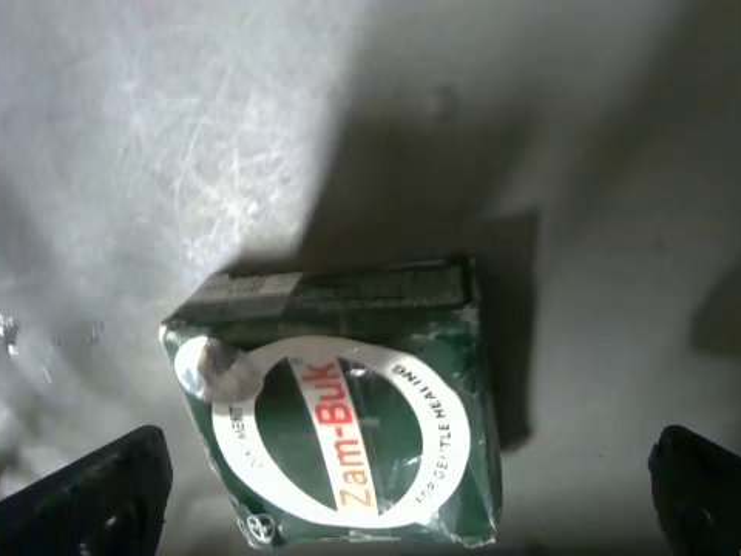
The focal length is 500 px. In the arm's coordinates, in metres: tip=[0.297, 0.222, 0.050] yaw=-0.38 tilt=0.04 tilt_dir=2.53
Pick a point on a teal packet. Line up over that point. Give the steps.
Teal packet: pixel (355, 454)
Where the gripper would land: (401, 435)
Offset right in the picture ≈ -0.009 m
Offset up in the picture ≈ -0.006 m
Picture right, in the arm's axes = (cos(yaw), sin(yaw)) = (cos(-0.38), sin(-0.38)) = (0.929, -0.371)
Picture up, in the arm's axes = (-sin(yaw), cos(yaw)) = (0.371, 0.929)
Move = offset right * picture right + offset up * picture up = -0.009 * (0.929, -0.371) + (-0.006) * (0.371, 0.929) = (-0.011, -0.002) m
Goal = tip + move = (0.297, 0.222) + (-0.011, -0.002) = (0.286, 0.220) m
Distance to move = sqrt((-0.011)^2 + (-0.002)^2) = 0.011 m
Lined up before moving (within 0.02 m)? 0.011 < 0.02, so yes
